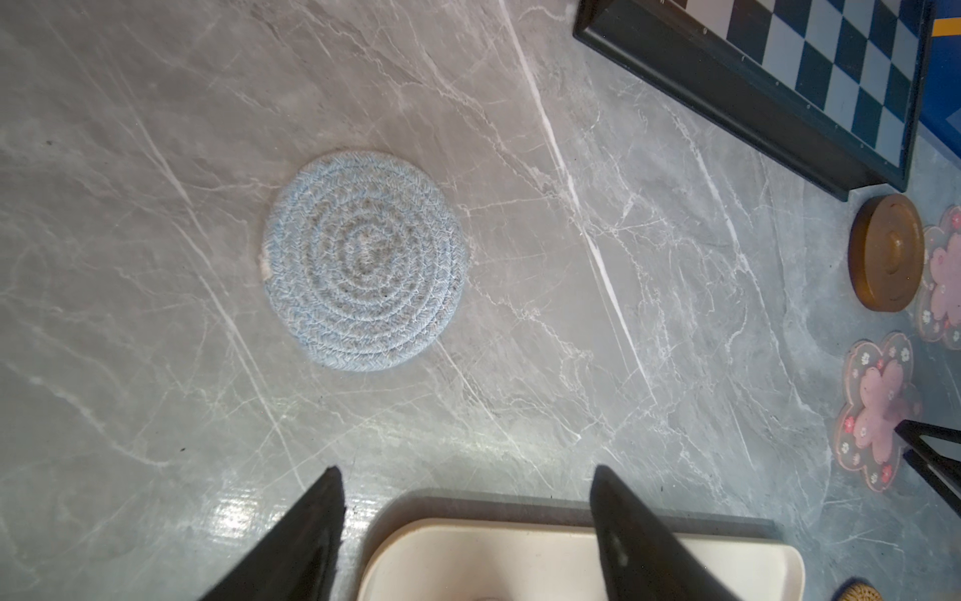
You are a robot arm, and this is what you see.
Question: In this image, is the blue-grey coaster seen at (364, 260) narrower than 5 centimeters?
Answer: No.

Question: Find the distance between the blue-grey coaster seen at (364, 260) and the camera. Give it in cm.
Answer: 17.8 centimeters.

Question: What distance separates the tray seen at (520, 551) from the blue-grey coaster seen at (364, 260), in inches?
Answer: 7.7 inches.

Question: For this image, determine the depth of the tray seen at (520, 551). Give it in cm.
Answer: 21.5 centimeters.

